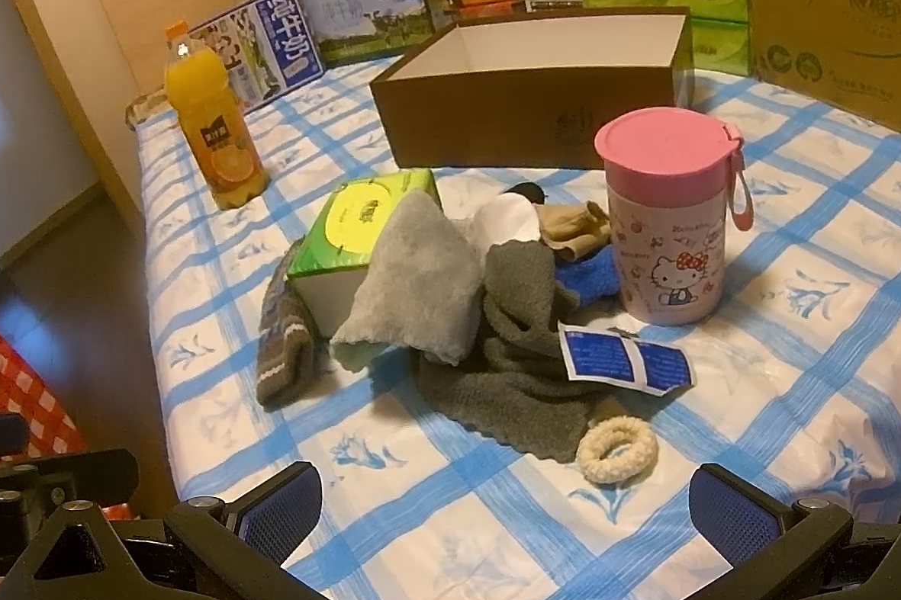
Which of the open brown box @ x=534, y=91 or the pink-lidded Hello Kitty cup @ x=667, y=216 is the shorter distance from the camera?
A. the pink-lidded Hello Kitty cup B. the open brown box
A.

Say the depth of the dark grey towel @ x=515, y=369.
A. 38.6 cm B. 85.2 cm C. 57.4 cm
A.

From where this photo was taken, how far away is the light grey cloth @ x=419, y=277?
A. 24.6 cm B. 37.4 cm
B.

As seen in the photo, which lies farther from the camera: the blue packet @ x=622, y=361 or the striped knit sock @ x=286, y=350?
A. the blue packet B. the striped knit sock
B.

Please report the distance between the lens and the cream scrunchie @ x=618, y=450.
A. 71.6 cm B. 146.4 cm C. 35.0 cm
C.

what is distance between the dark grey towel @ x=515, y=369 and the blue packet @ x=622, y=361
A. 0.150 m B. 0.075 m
B.

